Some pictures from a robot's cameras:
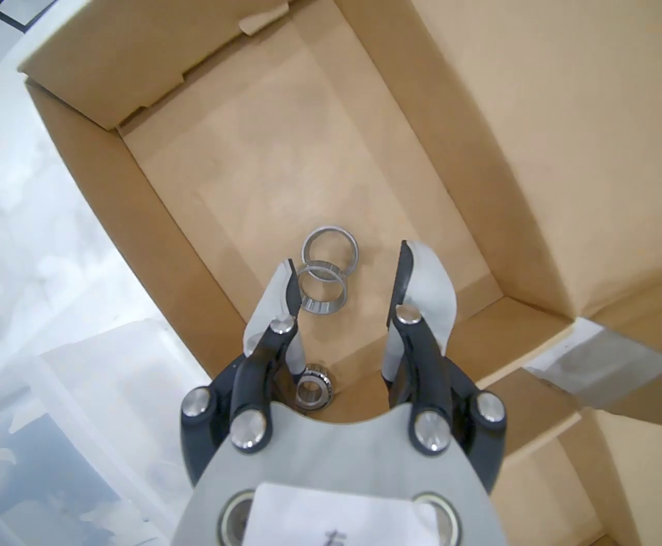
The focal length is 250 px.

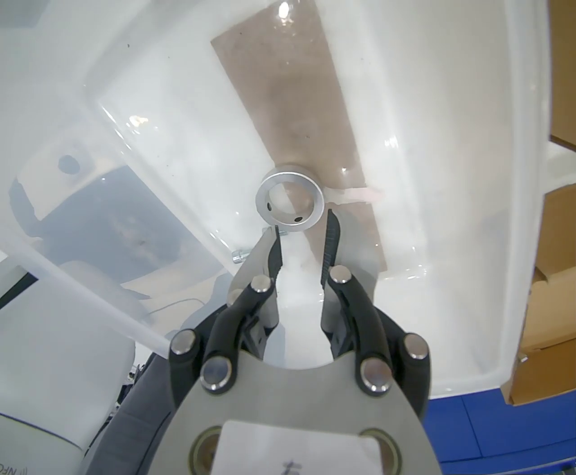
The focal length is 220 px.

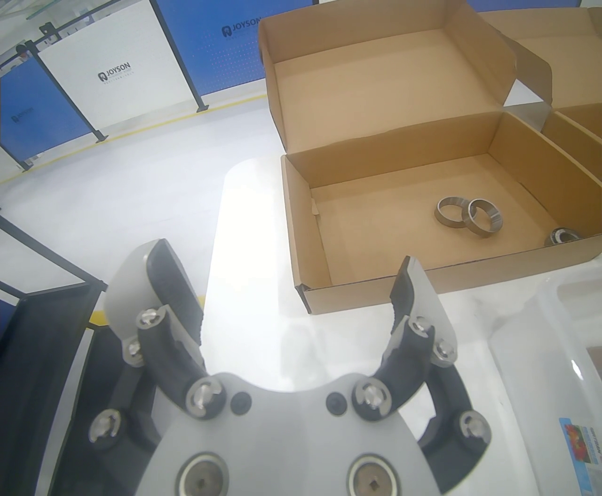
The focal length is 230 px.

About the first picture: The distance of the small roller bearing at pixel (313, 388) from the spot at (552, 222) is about 205 mm.
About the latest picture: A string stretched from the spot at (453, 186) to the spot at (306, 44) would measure 334 mm.
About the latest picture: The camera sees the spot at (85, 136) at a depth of 2761 mm.
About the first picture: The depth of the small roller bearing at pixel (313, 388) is 210 mm.
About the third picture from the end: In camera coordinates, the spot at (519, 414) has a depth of 181 mm.
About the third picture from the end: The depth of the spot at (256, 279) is 210 mm.
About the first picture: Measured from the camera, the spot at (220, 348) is 168 mm away.
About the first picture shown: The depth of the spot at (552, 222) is 135 mm.
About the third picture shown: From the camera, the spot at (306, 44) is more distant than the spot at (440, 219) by 85 mm.
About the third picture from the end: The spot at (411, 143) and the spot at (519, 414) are 223 mm apart.
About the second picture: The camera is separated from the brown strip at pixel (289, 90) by 129 mm.
